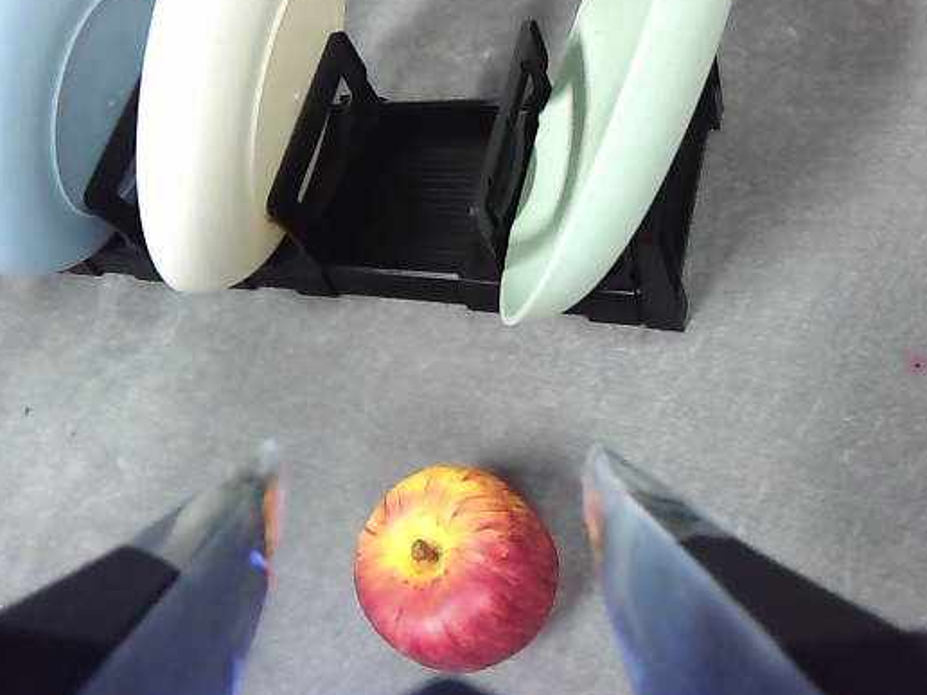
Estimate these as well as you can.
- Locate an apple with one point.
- <455, 568>
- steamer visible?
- no
